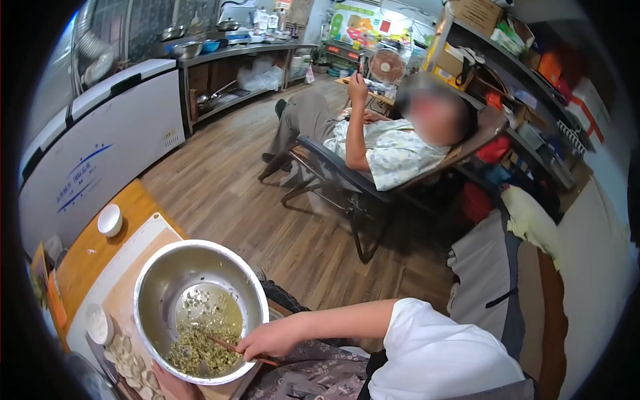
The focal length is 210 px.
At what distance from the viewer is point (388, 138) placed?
35.69 inches

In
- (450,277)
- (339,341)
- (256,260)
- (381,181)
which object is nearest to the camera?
(339,341)

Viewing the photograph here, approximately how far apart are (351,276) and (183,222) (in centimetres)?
111.7

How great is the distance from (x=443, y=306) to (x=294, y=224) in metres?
1.200

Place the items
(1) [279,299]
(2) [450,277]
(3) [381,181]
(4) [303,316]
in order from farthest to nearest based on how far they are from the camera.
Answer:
(2) [450,277] → (3) [381,181] → (1) [279,299] → (4) [303,316]

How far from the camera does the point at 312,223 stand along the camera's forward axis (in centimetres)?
137.2

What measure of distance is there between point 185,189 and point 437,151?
163.5 cm

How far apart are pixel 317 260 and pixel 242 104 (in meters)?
2.213

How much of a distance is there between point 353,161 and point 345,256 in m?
0.658

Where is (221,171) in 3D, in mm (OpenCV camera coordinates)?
(-878, -197, 1448)

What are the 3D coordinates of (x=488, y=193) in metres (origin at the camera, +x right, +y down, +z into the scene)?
(1.207, -0.019, 1.253)

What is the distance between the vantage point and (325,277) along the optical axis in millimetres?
1121

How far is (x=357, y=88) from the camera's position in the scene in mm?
746

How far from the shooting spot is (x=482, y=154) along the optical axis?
4.322ft

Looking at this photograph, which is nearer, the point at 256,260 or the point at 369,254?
the point at 256,260

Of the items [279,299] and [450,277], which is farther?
[450,277]

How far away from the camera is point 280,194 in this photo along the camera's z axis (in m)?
1.440

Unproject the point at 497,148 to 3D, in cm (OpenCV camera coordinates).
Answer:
(126.9, -37.0, 117.0)

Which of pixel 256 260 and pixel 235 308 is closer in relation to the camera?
pixel 235 308

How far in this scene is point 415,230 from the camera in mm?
1470

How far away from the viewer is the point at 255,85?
2.249 m

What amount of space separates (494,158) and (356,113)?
122.7cm

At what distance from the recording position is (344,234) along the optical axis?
1.374m
